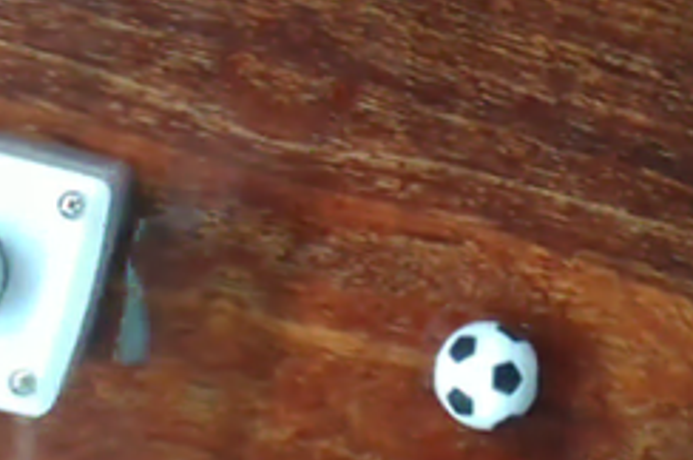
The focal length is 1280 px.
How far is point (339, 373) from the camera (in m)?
0.442
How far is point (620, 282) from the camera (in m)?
0.452
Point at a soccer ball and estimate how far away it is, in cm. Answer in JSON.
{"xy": [487, 373], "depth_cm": 41.4}
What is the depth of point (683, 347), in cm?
45.6
